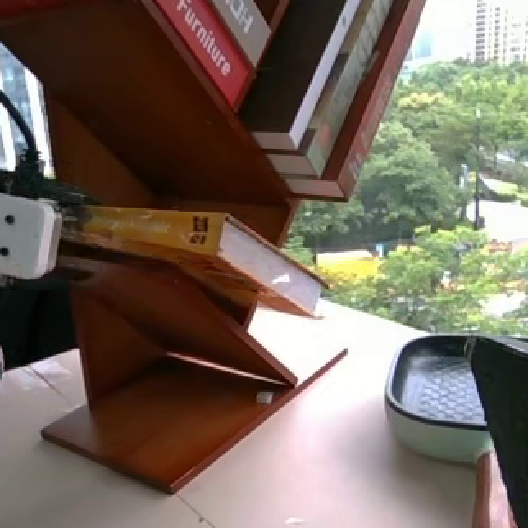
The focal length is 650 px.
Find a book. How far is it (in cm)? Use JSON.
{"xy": [282, 97], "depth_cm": 41.5}
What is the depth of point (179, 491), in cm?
47.0
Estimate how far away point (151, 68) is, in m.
0.375
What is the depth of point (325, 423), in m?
0.533
